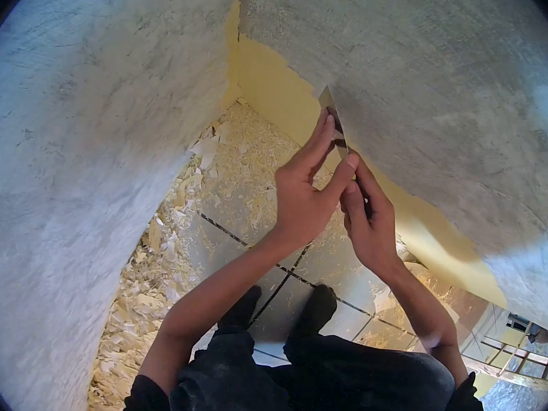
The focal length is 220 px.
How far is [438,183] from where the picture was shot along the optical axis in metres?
0.218

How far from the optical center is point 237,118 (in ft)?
1.553

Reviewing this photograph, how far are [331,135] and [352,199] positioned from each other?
7.6 cm

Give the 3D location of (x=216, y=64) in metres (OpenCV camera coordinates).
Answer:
(-0.077, -0.191, 0.238)

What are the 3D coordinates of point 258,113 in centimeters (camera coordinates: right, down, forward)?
(-3.8, -21.9, 47.9)

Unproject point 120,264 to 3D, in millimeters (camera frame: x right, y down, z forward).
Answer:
(-356, 134, 391)

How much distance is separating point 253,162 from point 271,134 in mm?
77

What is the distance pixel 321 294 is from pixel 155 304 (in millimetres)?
466

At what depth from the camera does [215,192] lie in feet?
1.629

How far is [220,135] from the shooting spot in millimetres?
470

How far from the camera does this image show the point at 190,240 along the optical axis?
50.0 cm

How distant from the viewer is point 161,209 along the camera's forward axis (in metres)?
0.470

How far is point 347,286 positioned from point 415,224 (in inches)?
11.82

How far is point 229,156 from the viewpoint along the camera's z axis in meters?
0.486

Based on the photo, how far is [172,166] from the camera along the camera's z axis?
1.280 feet

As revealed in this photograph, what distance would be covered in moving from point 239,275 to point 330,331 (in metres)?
0.482

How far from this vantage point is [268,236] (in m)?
0.257
